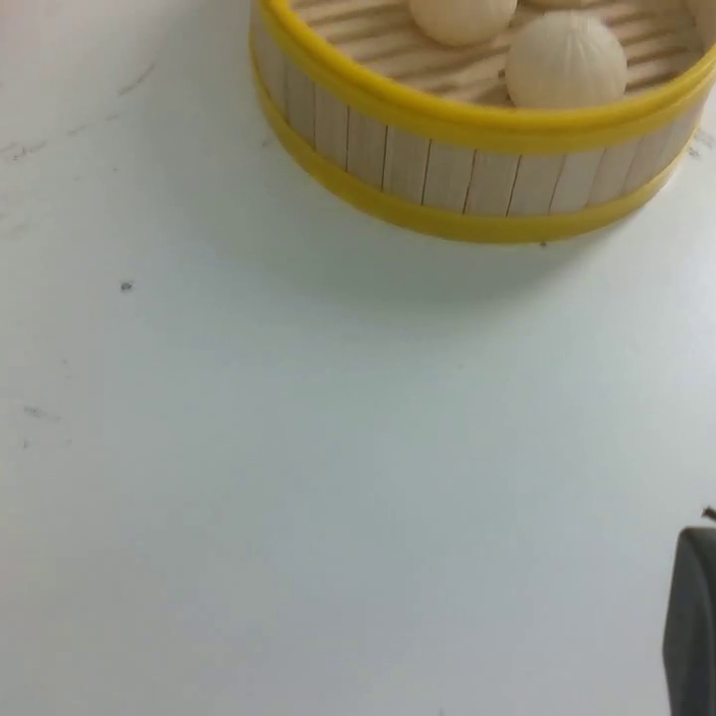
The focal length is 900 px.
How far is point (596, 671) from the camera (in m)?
0.298
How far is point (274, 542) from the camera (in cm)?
31.0
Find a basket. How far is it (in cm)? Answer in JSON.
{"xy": [393, 117], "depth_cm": 35.2}
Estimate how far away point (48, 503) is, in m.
0.309
